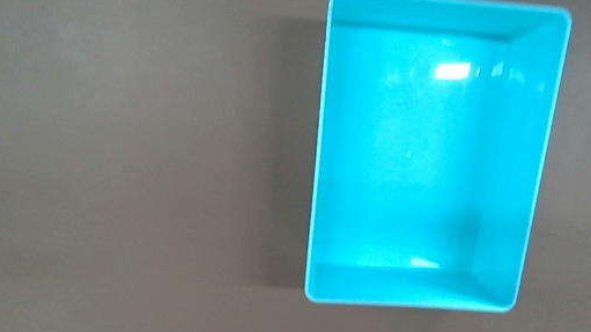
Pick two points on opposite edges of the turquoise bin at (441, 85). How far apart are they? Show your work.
Real size ≈ 25.1 cm
Edge pixels: (318, 143), (542, 164)
Size in pixels = √((542 - 318)² + (164 - 143)²) = 225 px
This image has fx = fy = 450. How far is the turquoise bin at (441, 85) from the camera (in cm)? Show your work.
Depth = focal length · real size / size in pixels = 450 · 25.1 / 225 = 50.2 cm
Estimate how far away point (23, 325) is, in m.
0.60
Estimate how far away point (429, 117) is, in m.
0.55
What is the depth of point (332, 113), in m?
0.55
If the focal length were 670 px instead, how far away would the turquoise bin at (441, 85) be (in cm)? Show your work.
Depth = focal length · real size / size in pixels = 670 · 25.1 / 225 = 74.7 cm
